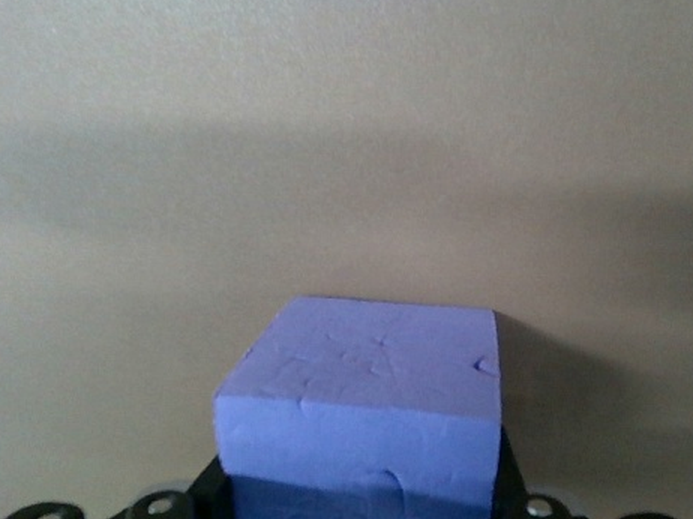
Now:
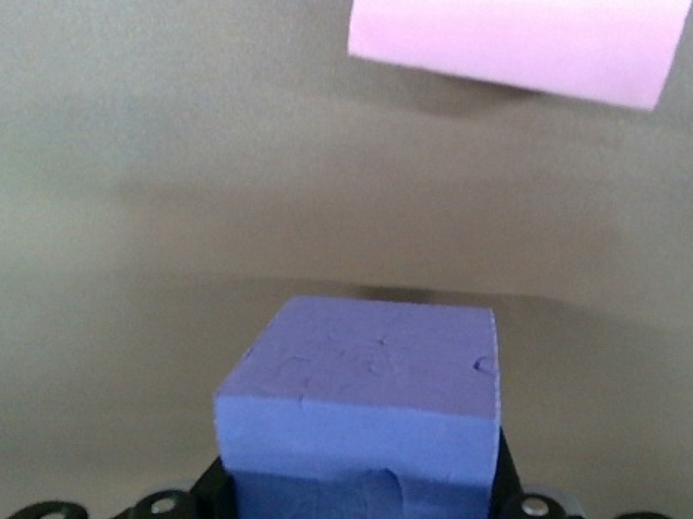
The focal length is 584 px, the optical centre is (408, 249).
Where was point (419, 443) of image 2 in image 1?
moved
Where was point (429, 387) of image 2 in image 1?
moved
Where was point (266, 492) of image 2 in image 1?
moved
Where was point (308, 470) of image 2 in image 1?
moved
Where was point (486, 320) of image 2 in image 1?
moved
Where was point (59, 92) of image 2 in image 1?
out of view
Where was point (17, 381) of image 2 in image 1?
out of view
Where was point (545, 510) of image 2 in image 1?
on the gripper
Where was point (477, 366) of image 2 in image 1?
moved
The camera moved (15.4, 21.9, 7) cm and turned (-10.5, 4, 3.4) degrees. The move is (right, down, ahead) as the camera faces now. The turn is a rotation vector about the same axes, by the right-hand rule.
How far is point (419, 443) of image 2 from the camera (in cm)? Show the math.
In image 1: it moved, so can't triangulate
Estimated depth ≈ 11.8 cm
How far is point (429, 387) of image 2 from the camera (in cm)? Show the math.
In image 1: it moved, so can't triangulate
Estimated depth ≈ 12.5 cm
